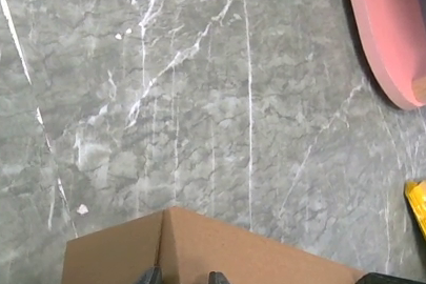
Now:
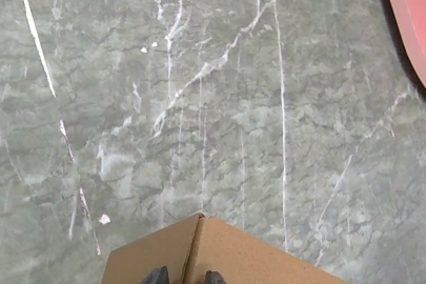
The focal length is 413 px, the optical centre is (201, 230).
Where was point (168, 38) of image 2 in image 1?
[142, 24]
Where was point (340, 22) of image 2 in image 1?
[303, 13]
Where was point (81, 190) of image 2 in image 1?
[59, 181]
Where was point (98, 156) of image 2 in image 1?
[75, 145]
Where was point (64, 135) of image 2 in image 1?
[41, 123]
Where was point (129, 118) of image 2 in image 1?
[105, 107]
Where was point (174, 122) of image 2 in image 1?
[148, 111]
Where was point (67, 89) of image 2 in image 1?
[43, 76]
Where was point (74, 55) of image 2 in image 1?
[48, 39]
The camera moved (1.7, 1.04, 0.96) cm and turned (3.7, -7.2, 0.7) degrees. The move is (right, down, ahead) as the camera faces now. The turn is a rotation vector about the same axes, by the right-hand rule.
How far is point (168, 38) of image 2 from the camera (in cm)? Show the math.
Match in image 1: (142, 24)
Lens distortion: small
Without the rotation = (142, 24) rotated by (-3.7, 7.2, -0.7) degrees = (193, 59)
Disparity in x = 193 − 168 = 25 px
Pixels from centre = 193 − 201 = -8 px
Depth = (focal length × move right − pixels from centre × move ahead) ÷ disparity = (413 × 1.7 − (-8) × 0.96) ÷ 25 = (702.1 − (-7.68)) ÷ 25 = 709.78 ÷ 25 = 28.4 cm
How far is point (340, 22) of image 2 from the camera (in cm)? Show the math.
Match in image 1: (303, 13)
Lens distortion: small
Without the rotation = (303, 13) rotated by (-3.7, 7.2, -0.7) degrees = (353, 37)
Disparity in y = 37 − 22 = 15 px
Pixels from centre = 37 − 230 = -193 px
Depth = (focal length × move down − pixels from centre × move ahead) ÷ disparity = (413 × 1.04 − (-193) × 0.96) ÷ 15 = (429.52 − (-185.28)) ÷ 15 = 614.8 ÷ 15 = 41.0 cm
